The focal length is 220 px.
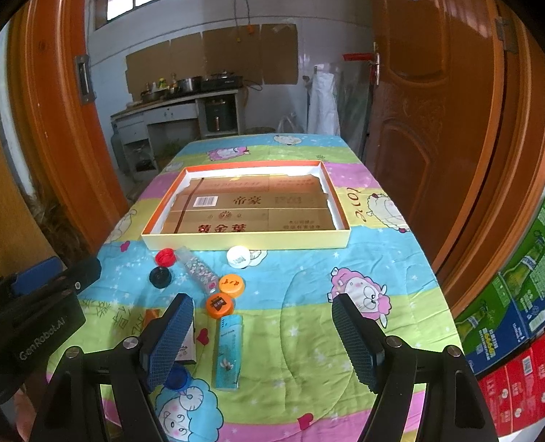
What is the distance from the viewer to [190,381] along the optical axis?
163mm

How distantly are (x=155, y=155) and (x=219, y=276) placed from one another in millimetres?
2005

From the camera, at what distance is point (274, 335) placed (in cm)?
20.8

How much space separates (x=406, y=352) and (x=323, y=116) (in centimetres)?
158.0

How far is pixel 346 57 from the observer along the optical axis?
1360 mm

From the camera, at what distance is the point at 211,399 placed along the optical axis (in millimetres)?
152

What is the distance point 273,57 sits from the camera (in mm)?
1720

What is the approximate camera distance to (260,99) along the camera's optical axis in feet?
6.36

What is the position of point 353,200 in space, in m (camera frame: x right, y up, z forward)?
(0.151, 0.040, 0.398)

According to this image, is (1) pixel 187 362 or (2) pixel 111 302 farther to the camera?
(2) pixel 111 302

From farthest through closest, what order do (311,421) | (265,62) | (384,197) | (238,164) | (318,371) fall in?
1. (265,62)
2. (238,164)
3. (384,197)
4. (318,371)
5. (311,421)

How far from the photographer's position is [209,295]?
0.818ft

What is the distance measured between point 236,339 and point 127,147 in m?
2.25

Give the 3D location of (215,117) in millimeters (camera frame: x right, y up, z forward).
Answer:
(-473, 884, 1710)

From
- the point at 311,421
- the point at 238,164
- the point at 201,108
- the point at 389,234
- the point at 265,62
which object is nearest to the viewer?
the point at 311,421

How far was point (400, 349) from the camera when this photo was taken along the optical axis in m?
0.06

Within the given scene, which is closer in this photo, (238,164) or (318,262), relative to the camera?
(318,262)

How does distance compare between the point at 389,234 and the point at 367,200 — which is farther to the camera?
the point at 367,200

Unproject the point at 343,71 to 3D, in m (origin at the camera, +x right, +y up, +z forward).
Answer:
(0.701, 1.472, 1.758)

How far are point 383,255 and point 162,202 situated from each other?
0.37 metres

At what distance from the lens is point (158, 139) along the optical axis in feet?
5.99

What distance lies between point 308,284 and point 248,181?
10.44 inches

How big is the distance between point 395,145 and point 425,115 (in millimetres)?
271
